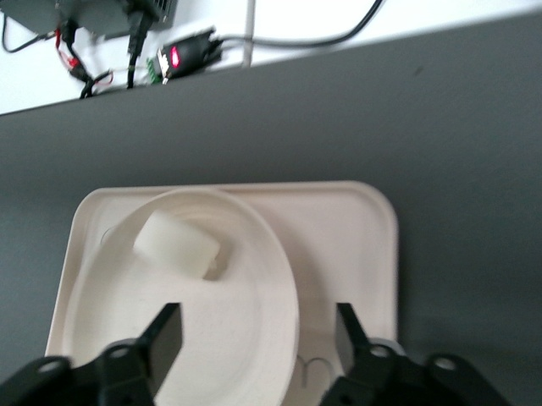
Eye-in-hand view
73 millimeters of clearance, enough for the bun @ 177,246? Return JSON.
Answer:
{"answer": true}
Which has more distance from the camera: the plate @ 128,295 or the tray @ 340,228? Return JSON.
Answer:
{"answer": "plate"}
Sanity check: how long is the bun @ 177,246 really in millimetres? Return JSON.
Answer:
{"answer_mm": 72}
